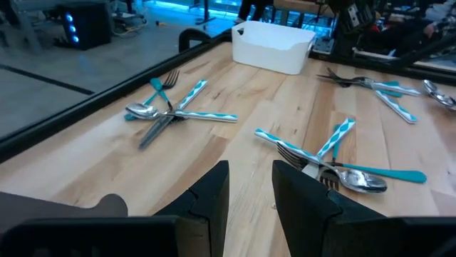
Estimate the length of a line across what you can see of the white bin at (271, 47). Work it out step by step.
True span ≈ 18.8 cm
Opposite edges: (232, 40), (308, 54)
Span in the image = sqrt((308 - 232)^2 + (54 - 40)^2) = 77 px
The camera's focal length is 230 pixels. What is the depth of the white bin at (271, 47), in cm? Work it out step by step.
Depth = focal length * true span / span in the image = 230 * 18.8 / 77 = 56.2 cm
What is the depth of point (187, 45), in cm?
69.0
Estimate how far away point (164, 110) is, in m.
0.398
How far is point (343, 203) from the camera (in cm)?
6.5
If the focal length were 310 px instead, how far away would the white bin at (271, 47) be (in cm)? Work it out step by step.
Depth = focal length * true span / span in the image = 310 * 18.8 / 77 = 75.7 cm
